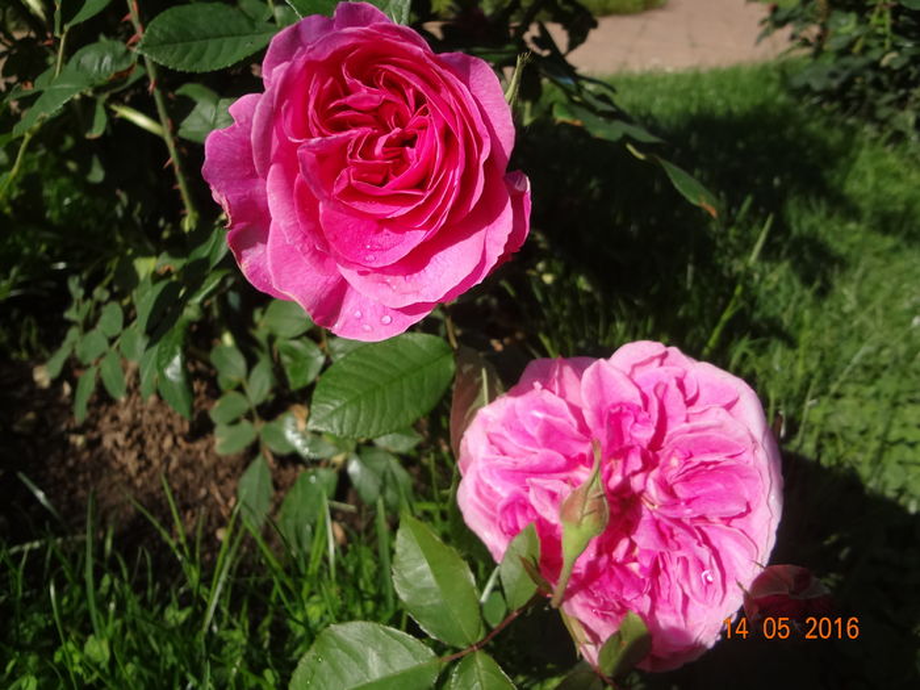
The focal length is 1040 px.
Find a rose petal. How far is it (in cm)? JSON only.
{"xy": [241, 193], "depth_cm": 27.9}
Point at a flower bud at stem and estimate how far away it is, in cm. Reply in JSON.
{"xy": [581, 522], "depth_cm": 26.7}
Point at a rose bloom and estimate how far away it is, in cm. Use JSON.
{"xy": [649, 489], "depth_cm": 29.9}
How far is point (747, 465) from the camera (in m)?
0.291
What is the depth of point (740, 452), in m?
0.292
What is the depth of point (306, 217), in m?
0.278
